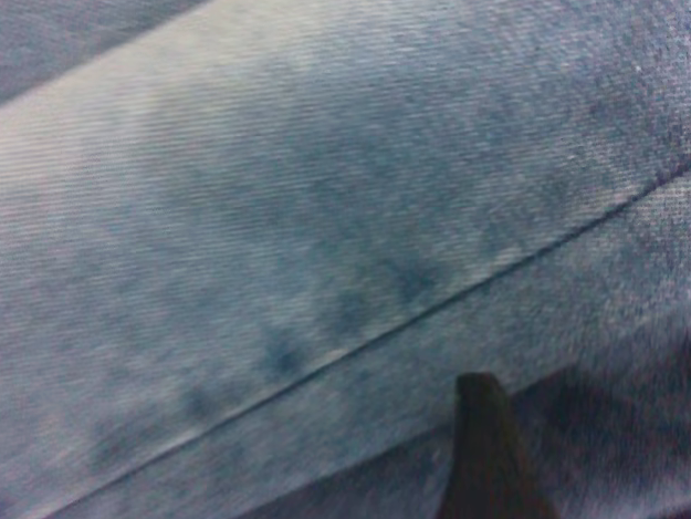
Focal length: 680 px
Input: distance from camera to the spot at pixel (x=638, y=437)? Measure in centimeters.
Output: 13.2 cm
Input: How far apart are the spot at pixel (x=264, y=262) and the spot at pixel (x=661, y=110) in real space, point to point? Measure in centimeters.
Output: 8.9 cm
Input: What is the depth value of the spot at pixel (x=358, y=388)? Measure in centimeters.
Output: 14.8 cm
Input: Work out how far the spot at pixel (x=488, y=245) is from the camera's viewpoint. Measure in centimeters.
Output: 14.4 cm
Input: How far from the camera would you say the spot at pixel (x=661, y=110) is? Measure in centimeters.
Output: 14.0 cm
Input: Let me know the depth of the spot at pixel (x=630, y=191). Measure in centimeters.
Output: 14.1 cm
